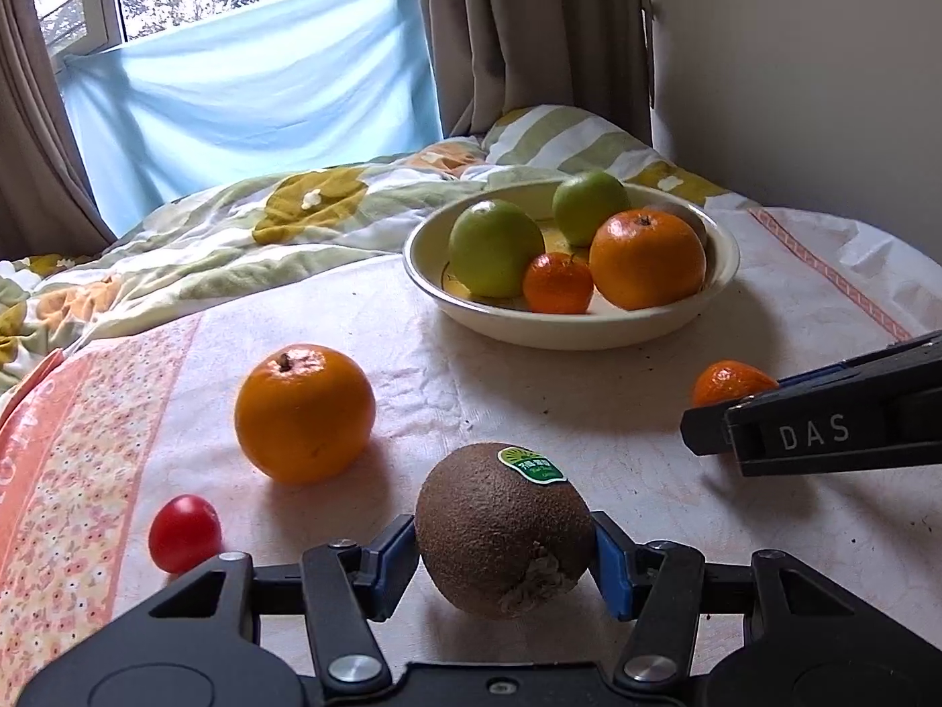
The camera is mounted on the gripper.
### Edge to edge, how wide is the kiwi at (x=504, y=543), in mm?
About 45 millimeters, judging by the image.

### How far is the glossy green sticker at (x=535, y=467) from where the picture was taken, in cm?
The camera is 13.3 centimeters from the glossy green sticker at (x=535, y=467).

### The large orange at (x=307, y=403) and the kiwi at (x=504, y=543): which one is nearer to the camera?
The kiwi, I think.

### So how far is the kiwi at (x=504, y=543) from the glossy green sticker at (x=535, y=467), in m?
Close to 0.024 meters.

